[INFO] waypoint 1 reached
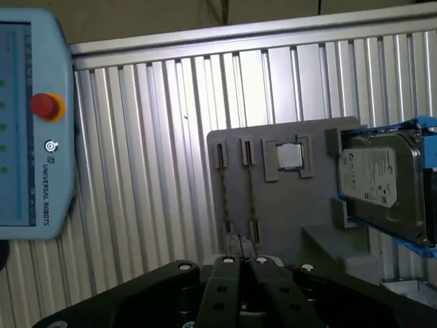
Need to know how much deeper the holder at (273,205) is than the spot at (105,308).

11.4 inches

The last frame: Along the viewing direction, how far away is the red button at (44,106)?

12.6 inches

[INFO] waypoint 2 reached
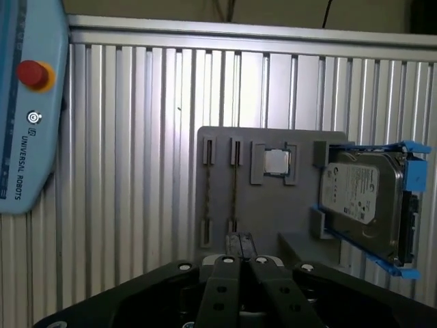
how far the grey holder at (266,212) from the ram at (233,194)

2.1 inches

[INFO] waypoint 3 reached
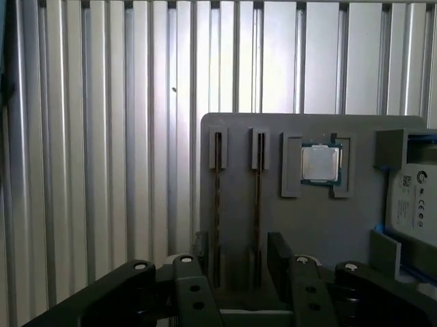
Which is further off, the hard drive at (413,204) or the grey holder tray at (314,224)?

the grey holder tray

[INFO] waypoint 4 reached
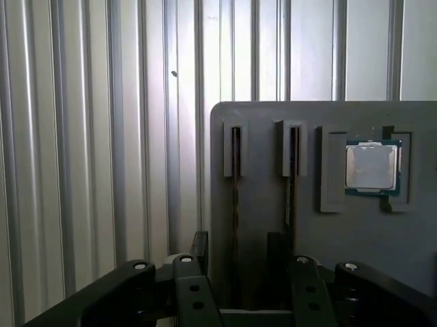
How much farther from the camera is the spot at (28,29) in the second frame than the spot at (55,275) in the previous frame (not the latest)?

2.0 inches

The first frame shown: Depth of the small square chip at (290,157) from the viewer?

14.1 inches

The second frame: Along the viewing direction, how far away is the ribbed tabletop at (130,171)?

14.5 inches

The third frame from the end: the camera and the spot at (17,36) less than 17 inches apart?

yes

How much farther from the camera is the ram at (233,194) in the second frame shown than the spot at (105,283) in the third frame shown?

10.8 inches

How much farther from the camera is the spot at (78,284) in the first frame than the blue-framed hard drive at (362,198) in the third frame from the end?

4.4 inches

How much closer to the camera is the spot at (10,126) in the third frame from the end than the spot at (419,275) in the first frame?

2.2 inches

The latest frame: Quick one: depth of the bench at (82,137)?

7.6 inches

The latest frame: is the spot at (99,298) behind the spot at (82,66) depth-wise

no

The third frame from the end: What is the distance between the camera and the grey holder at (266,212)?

14.7 inches

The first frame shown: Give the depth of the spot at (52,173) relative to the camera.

13.6 inches

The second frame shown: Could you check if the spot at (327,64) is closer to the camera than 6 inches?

no

